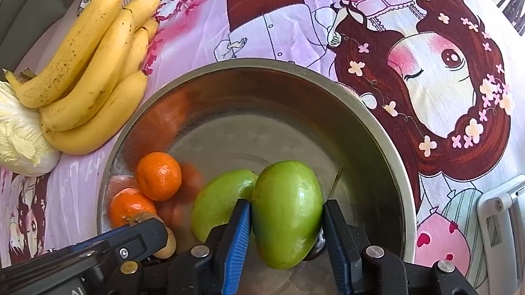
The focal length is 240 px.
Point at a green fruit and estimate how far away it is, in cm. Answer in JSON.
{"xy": [287, 204], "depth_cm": 10.4}
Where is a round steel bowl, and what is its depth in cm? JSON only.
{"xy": [236, 113], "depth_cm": 18.3}
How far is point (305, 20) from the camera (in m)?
0.201
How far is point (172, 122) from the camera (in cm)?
18.3
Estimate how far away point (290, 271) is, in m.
0.143
